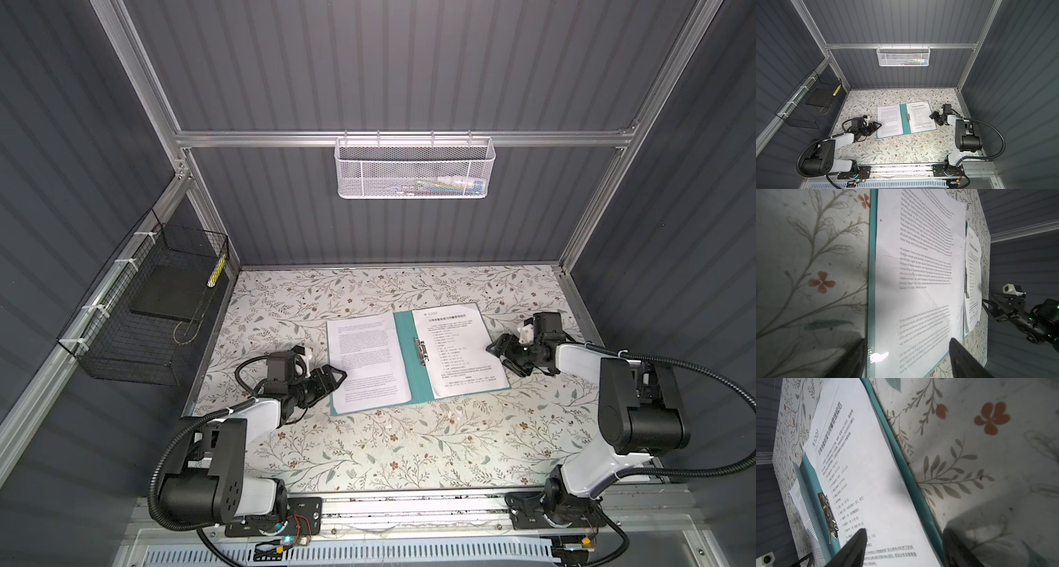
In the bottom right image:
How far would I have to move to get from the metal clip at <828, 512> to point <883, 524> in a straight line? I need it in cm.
Measured in 3D, the distance from the metal clip at <828, 512> to point <883, 524> is 16.9 centimeters.
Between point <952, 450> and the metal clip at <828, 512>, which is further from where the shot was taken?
Measured from the camera, the farther of the metal clip at <828, 512> and point <952, 450> is the metal clip at <828, 512>.
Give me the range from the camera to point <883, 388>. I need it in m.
The depth of point <883, 388> is 0.108 meters.
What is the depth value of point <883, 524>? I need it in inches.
Looking through the camera, point <883, 524> is about 5.3 inches away.
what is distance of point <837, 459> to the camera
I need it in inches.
Relative to the camera, point <837, 459> sits at a depth of 6.8 inches.
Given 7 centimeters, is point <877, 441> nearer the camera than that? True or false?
False.
